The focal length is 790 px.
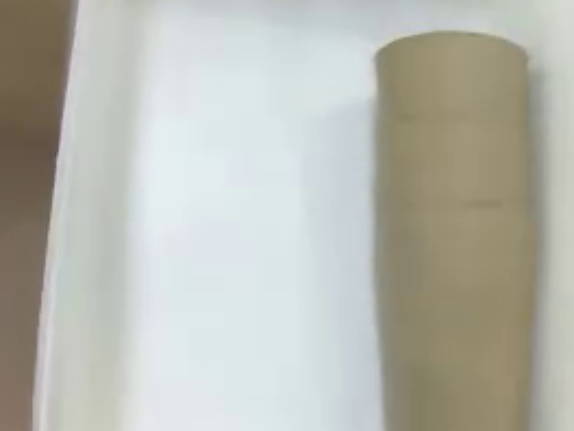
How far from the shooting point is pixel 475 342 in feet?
1.124

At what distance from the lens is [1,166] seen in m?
0.574

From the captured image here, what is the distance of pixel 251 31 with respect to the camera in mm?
426

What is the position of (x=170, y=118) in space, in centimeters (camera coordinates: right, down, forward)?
(-6.0, -5.0, 40.2)

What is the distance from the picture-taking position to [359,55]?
434 millimetres

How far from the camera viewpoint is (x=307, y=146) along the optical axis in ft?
1.348

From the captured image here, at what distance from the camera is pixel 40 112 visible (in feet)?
1.962

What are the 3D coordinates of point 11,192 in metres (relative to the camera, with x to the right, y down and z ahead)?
(-0.205, -0.018, 0.562)

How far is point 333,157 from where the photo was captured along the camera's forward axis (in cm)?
41.1

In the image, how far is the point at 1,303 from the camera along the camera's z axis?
0.518 metres

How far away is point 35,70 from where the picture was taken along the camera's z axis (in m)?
0.619

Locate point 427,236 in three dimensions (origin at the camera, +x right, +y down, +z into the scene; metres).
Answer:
(0.063, 0.009, 0.353)
